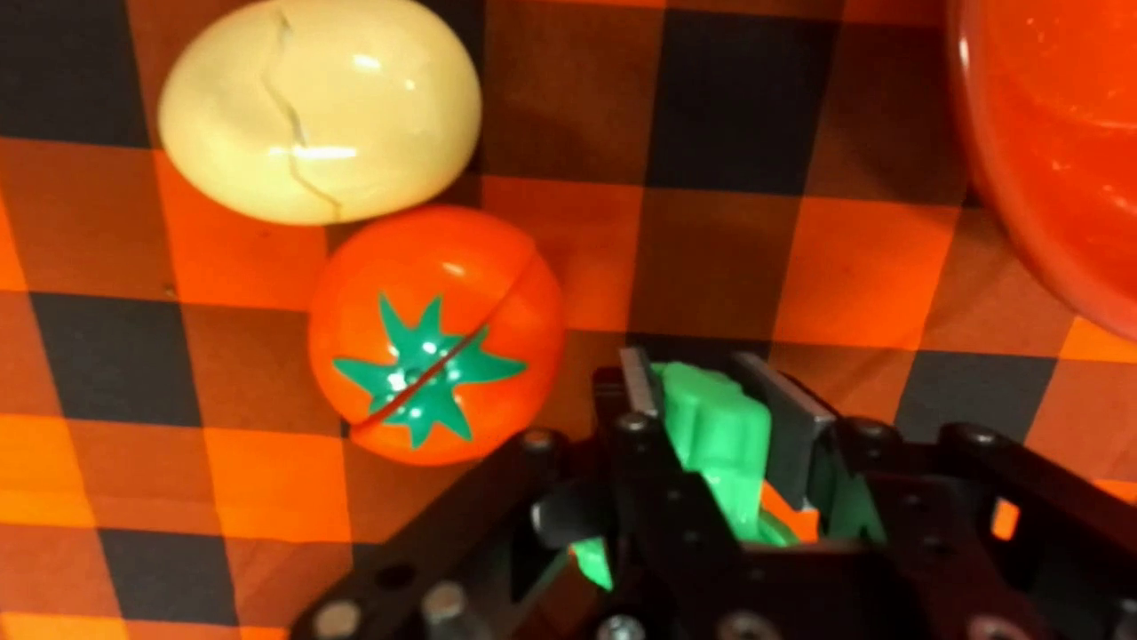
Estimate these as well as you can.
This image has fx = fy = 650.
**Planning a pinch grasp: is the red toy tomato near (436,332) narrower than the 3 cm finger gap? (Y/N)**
N.

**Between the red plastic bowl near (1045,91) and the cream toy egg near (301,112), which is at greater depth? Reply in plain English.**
The red plastic bowl is further away.

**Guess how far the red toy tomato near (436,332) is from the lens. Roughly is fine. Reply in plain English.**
Roughly 13 cm.

